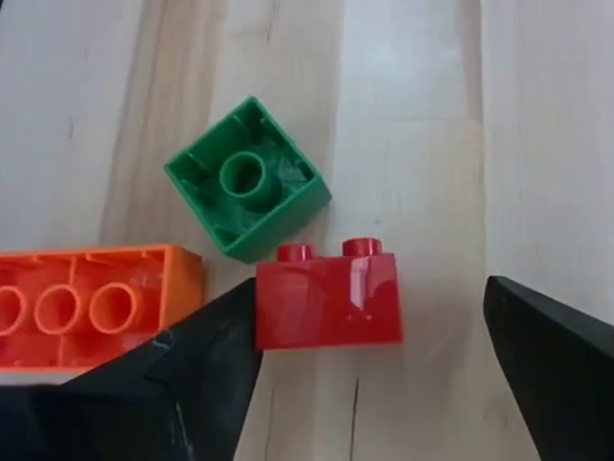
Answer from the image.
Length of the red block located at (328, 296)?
3.1 centimeters
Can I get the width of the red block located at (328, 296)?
1.9 centimeters
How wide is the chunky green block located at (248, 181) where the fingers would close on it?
3.2 centimeters
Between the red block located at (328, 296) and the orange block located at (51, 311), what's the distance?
7.8 centimeters
